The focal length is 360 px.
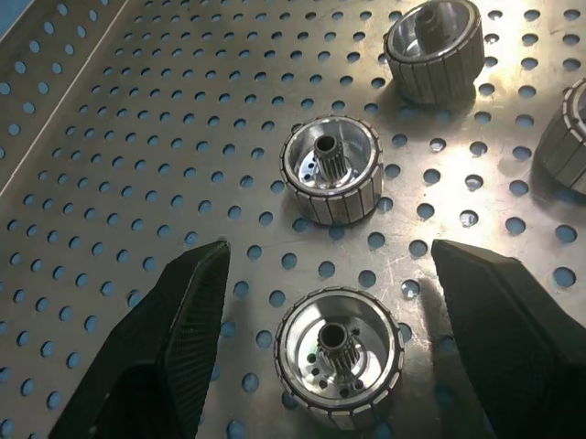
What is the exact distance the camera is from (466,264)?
8.8 cm

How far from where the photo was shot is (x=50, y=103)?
213 millimetres

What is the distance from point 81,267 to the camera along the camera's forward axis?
0.526 ft

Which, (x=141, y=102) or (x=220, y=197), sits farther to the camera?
(x=141, y=102)

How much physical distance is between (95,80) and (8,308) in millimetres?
141

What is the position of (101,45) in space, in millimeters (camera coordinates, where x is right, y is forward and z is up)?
(-127, 234, 117)

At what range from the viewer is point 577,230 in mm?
117

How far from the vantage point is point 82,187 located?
7.16 inches

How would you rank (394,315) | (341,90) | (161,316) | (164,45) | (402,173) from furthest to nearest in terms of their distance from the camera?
1. (164,45)
2. (341,90)
3. (402,173)
4. (394,315)
5. (161,316)

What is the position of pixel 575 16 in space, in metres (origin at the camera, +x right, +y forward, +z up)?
(0.122, 0.153, 0.089)

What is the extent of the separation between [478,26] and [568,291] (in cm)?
9.5

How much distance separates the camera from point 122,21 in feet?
0.787

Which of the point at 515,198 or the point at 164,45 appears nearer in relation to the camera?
the point at 515,198

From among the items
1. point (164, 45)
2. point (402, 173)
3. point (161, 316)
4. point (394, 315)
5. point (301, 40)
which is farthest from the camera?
point (164, 45)

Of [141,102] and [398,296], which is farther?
[141,102]

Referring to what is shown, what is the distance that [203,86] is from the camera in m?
0.191

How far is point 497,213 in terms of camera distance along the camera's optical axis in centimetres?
12.5

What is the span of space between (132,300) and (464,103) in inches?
6.30

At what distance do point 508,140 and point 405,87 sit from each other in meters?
0.045

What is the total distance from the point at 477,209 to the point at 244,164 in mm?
97

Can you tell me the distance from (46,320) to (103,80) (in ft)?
0.477

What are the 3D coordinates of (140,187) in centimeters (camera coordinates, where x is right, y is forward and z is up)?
(-7.3, 17.1, 1.6)

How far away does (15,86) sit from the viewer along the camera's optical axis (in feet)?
0.635
